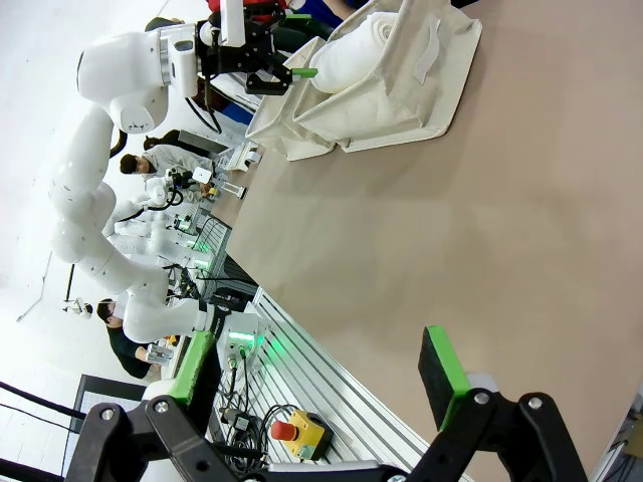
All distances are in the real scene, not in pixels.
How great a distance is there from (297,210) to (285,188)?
0.153 metres

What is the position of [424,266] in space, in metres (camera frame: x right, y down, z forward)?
(0.112, 0.019, 0.392)

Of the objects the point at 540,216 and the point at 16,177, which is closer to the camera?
the point at 540,216

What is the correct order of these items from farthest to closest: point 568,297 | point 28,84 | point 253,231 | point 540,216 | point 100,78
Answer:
1. point 28,84
2. point 253,231
3. point 100,78
4. point 540,216
5. point 568,297

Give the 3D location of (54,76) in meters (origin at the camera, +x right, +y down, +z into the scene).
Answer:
(-3.404, -2.189, 3.341)

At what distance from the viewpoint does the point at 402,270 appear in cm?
42.1

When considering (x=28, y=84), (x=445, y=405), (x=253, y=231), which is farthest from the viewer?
(x=28, y=84)

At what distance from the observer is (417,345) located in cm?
35.9

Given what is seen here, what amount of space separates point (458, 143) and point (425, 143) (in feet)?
0.208

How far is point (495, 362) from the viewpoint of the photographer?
0.274 m

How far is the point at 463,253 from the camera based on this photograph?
1.147 feet

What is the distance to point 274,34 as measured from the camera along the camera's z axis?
1.639 meters

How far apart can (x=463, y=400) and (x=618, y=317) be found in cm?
19.4

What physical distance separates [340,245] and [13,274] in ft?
16.203

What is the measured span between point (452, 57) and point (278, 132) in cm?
39.3

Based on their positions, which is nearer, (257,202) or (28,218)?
(257,202)

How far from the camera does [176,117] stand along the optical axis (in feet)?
13.604

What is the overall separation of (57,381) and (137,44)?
14.672 feet

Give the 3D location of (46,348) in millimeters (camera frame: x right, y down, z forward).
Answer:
(-3438, 1244, 3487)

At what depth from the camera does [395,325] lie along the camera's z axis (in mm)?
397

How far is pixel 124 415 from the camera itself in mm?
88

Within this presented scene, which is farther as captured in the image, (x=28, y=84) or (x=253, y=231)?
(x=28, y=84)

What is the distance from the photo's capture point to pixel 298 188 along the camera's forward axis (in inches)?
32.41
